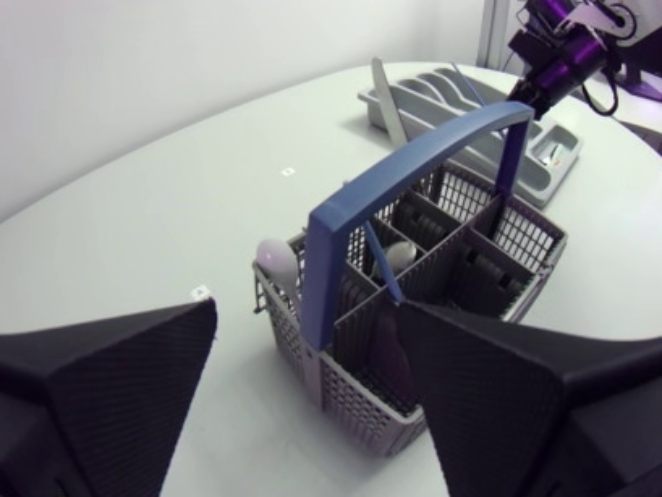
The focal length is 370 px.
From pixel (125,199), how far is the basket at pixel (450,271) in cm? 45.9 cm
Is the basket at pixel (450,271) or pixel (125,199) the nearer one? the basket at pixel (450,271)
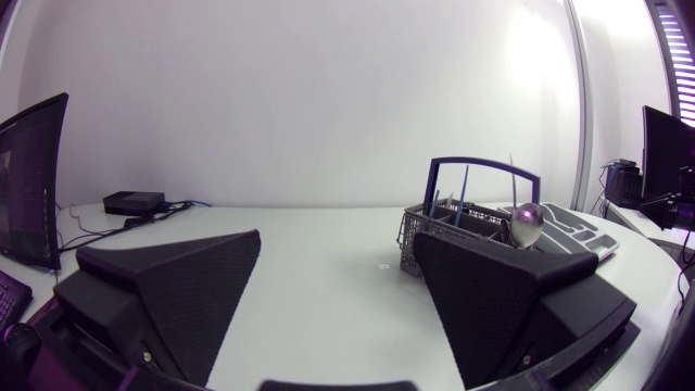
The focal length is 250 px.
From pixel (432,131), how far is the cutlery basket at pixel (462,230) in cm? 57.1 cm
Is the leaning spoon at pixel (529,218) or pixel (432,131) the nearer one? the leaning spoon at pixel (529,218)
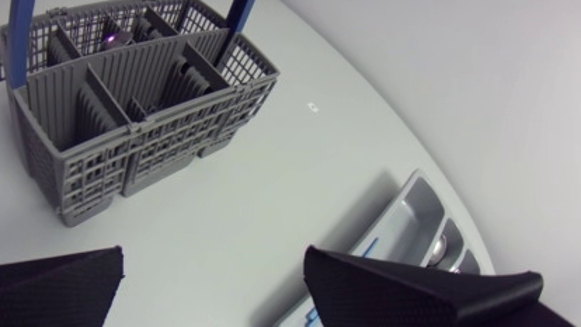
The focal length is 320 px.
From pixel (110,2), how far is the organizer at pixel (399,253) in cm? 47.3 cm
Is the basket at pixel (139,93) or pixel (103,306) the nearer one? pixel (103,306)
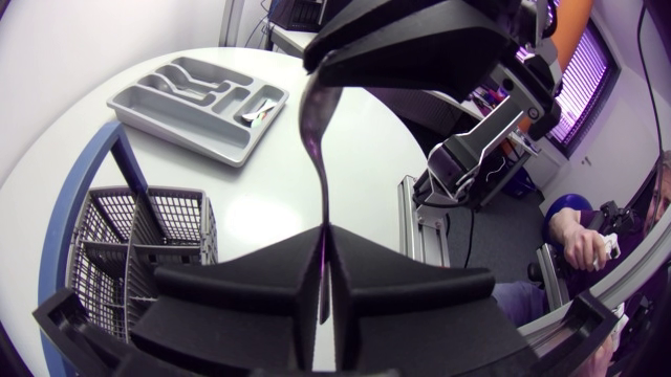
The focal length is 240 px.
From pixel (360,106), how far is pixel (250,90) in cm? 34.0 cm
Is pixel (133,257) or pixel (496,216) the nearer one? pixel (133,257)
